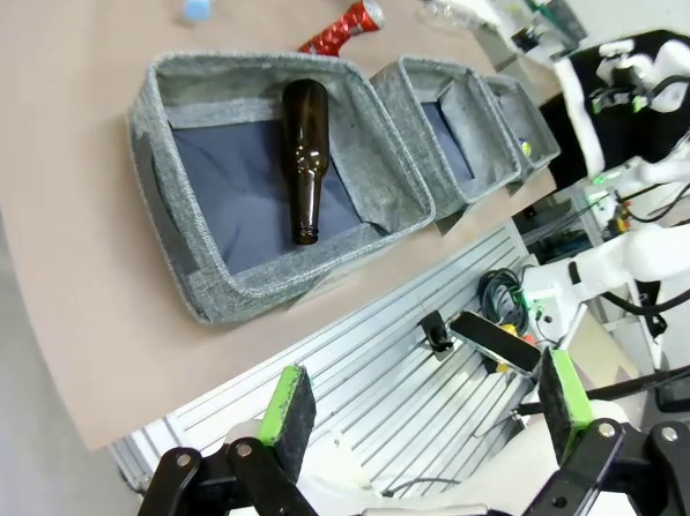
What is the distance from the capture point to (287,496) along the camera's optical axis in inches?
3.20

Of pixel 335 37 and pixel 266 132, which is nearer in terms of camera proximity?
pixel 266 132

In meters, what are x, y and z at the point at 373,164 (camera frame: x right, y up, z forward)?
(0.036, 0.116, 0.508)

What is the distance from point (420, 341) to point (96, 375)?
547 mm

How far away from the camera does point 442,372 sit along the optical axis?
0.726 meters

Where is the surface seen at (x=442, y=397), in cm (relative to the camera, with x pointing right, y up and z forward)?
(17.3, -25.0, 70.6)

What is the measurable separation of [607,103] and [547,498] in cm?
99.4

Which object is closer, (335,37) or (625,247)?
(335,37)

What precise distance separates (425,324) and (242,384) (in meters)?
0.378

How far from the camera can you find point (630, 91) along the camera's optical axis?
704mm

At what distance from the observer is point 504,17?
6.048ft

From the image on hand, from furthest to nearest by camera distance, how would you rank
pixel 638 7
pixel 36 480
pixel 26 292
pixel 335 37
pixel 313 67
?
pixel 638 7, pixel 36 480, pixel 335 37, pixel 313 67, pixel 26 292

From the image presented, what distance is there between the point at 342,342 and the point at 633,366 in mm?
1017

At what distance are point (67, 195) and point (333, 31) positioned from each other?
0.390 metres

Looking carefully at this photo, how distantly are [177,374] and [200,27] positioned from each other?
41.4 centimetres

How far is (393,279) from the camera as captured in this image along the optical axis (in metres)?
0.520

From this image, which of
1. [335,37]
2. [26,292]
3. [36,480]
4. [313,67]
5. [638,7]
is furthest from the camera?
[638,7]

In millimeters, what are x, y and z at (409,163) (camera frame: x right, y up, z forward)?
(76, 111, 477)

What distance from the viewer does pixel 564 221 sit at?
73.40 inches

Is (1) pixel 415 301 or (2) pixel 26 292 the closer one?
(2) pixel 26 292

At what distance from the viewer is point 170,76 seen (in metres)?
0.324

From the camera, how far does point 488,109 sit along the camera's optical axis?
0.705 metres

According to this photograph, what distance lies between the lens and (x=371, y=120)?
489 millimetres
